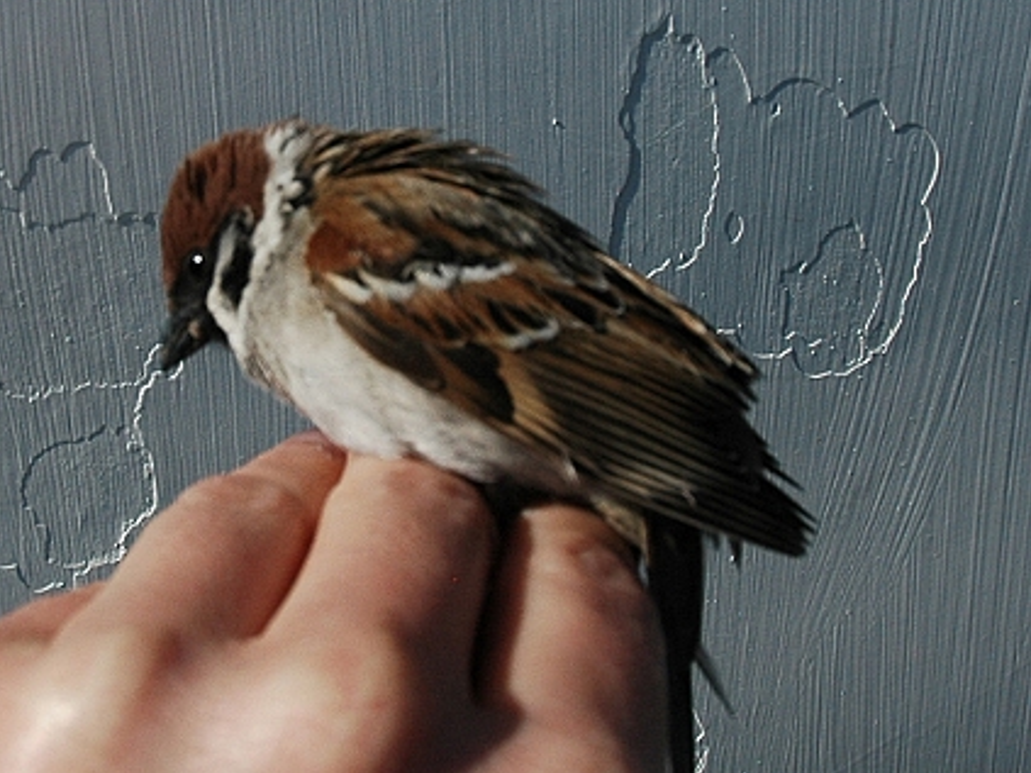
Operator: Say the depth of the sparrow at (481, 354). I need it in centimetres. Digits only.
Robot: 22.8
